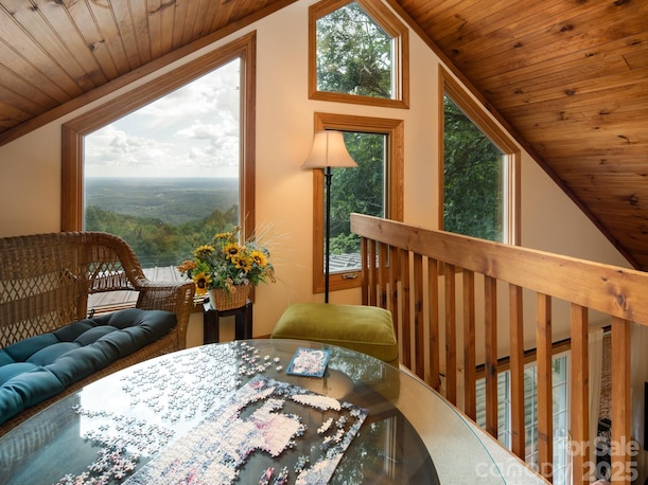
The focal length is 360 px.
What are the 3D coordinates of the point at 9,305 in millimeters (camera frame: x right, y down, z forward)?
(-1470, 295, 1693)

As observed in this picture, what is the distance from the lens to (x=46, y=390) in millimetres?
1267

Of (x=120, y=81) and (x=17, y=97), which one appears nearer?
(x=17, y=97)

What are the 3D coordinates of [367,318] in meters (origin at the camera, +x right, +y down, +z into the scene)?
(0.24, 0.41, 1.97)

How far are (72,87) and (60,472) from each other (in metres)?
1.96

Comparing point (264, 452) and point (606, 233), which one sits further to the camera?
point (606, 233)

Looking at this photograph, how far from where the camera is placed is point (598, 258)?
172 inches

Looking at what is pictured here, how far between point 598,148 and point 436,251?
2.48 meters

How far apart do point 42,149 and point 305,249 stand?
5.78 ft

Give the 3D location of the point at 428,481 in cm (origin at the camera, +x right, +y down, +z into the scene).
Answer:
(25, 57, 86)

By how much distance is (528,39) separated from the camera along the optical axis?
276 centimetres

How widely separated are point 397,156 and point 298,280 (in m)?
1.36

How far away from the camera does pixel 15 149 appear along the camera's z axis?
6.62 ft

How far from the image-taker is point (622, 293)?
3.69 ft

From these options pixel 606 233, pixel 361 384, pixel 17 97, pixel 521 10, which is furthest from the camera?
pixel 606 233

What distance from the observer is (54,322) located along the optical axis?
6.23 ft

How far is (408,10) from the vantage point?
3.11m

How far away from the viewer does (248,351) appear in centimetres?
148

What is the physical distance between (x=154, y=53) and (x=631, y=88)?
10.8 feet

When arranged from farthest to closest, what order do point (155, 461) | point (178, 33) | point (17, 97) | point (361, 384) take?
point (178, 33) → point (17, 97) → point (361, 384) → point (155, 461)

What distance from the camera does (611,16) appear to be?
232 centimetres

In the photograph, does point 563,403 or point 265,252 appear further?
point 563,403

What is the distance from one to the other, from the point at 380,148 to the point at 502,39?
1.25 meters
